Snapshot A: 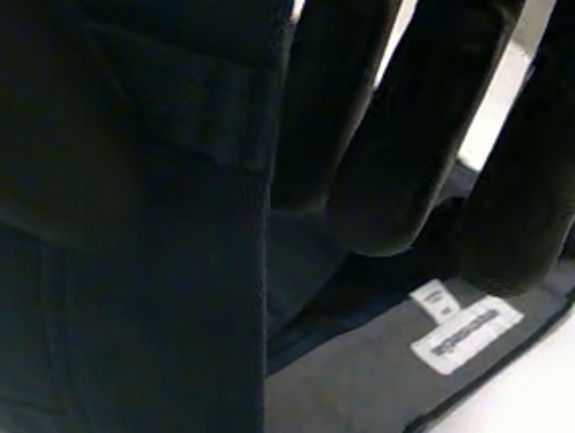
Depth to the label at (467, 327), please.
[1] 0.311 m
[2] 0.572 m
[1]
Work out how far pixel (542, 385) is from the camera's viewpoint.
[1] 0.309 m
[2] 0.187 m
[1]
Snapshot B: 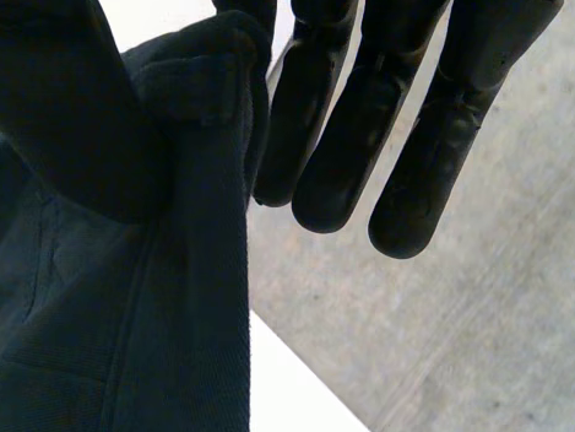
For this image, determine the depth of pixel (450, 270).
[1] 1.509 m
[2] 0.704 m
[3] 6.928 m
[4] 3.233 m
[2]
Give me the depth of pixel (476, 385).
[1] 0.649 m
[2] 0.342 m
[1]
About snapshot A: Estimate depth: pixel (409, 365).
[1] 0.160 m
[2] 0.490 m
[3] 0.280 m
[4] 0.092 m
[3]
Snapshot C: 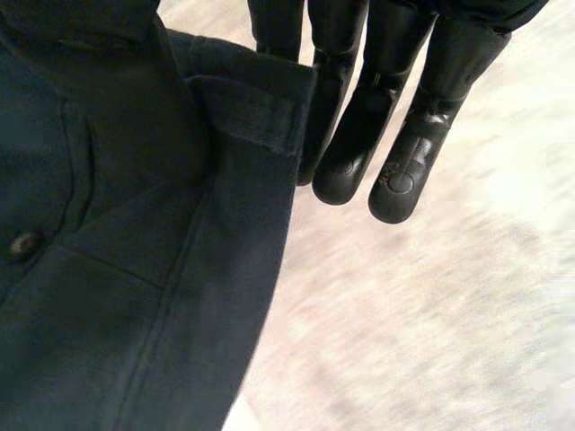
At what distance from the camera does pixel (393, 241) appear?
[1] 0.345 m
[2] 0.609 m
[2]
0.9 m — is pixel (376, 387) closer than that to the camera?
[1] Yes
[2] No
[1]
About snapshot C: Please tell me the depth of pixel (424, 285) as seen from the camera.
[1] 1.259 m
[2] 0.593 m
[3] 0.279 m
[2]
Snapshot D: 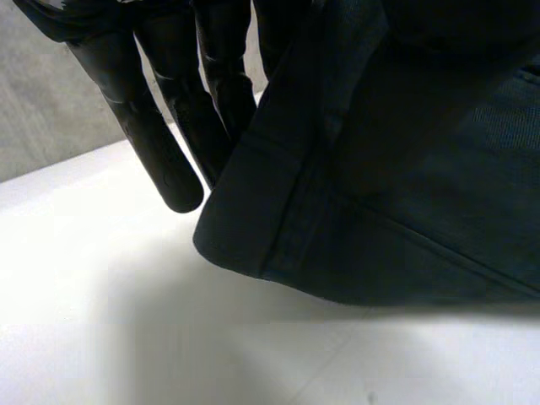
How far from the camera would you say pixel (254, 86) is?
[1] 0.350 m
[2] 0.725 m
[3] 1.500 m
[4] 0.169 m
[2]
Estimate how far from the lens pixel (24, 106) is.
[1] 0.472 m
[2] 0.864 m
[1]
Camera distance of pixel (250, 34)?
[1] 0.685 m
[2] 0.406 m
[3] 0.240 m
[1]
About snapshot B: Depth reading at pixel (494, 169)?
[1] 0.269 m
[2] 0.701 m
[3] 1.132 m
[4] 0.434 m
[2]
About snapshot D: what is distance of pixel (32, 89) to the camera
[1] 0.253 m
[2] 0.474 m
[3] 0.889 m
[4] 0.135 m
[2]
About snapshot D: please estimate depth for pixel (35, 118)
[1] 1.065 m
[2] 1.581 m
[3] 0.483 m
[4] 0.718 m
[3]
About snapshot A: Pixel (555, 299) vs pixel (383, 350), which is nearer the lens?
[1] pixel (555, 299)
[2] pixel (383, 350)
[2]
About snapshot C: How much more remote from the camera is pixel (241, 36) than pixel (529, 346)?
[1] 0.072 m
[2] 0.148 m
[2]
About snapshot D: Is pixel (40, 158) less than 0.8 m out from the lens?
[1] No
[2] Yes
[2]
